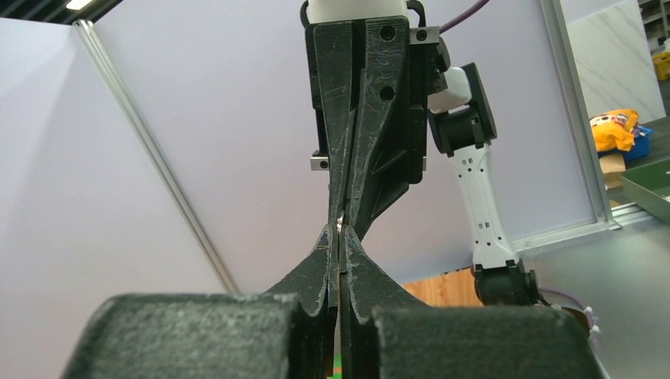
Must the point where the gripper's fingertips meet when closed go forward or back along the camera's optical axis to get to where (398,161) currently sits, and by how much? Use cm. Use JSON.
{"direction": "forward", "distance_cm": 6.0}

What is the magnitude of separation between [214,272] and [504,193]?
33.59 inches

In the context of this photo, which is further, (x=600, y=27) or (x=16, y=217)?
(x=600, y=27)

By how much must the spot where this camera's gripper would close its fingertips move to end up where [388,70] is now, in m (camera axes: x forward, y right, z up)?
(0.031, 0.026, 0.082)

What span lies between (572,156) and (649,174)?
195 mm

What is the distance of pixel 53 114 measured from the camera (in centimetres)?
75.8

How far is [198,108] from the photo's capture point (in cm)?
90.7

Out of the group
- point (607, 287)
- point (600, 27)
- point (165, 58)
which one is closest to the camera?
point (607, 287)

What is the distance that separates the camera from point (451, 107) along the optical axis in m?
0.503

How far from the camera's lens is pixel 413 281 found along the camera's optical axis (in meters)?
0.940

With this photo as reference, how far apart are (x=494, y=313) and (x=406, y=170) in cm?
18.6

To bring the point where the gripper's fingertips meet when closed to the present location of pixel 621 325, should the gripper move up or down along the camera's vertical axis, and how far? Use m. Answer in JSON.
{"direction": "down", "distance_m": 0.186}

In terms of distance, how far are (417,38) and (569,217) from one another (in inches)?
30.80

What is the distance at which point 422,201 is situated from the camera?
33.92 inches

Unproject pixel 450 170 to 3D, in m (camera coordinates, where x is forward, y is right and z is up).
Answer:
(0.817, 0.262, 0.054)

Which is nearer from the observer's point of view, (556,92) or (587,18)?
(556,92)

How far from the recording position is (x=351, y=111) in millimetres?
181

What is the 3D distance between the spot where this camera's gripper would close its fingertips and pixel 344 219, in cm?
1.1

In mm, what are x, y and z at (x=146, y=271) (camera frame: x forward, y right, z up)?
(847, -486, -196)

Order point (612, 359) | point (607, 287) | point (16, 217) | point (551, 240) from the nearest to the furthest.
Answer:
point (612, 359), point (607, 287), point (16, 217), point (551, 240)

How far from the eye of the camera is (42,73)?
762mm

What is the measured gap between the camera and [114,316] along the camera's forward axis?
3.2 cm

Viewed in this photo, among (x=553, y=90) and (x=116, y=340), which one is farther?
(x=553, y=90)

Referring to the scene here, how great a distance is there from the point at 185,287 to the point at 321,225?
41.5 cm

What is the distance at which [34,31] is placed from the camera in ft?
2.534

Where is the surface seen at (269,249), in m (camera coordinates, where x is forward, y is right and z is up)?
(1.013, -0.212, -0.167)

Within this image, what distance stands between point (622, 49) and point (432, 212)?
3.480 metres
